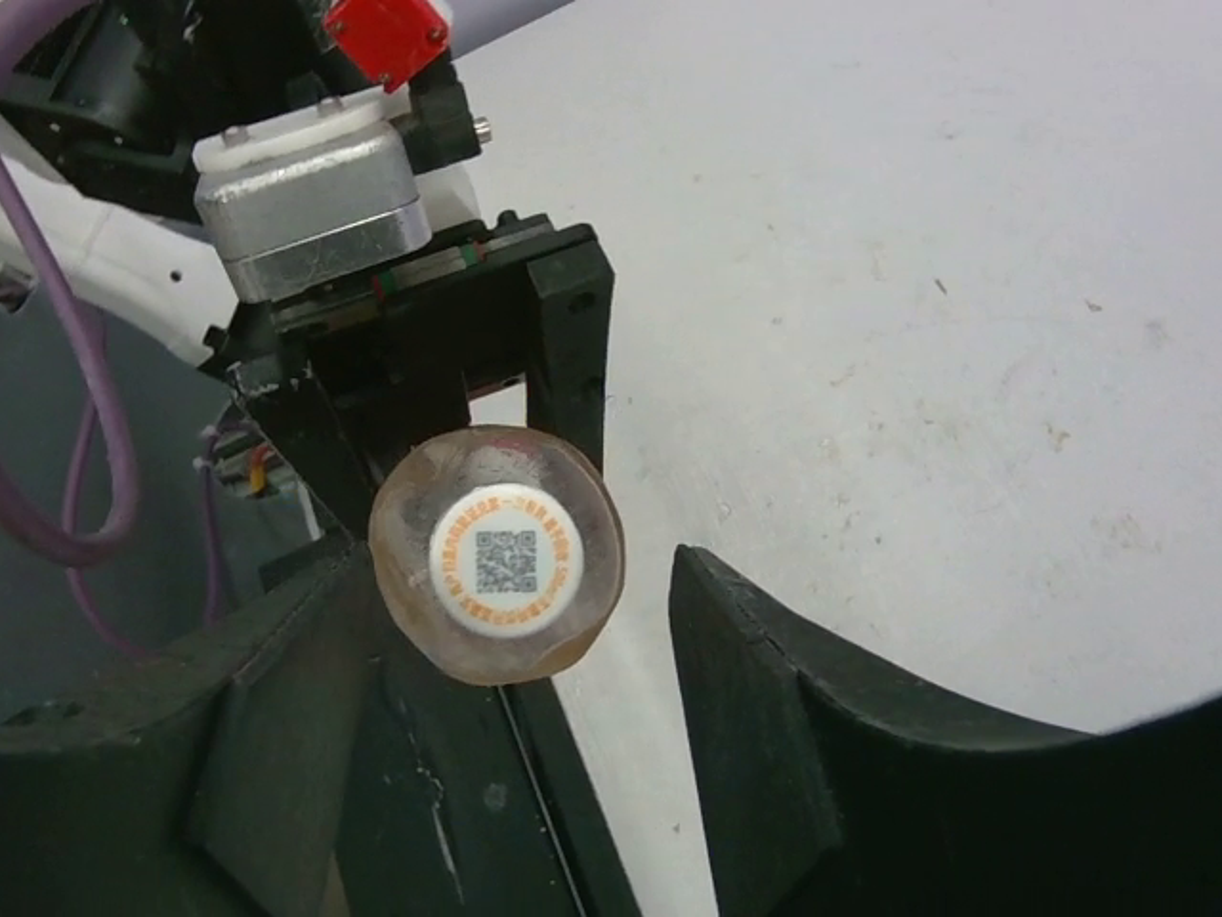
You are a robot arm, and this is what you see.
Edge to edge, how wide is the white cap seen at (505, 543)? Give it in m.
0.028 m

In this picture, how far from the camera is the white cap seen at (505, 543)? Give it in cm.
15.2 cm

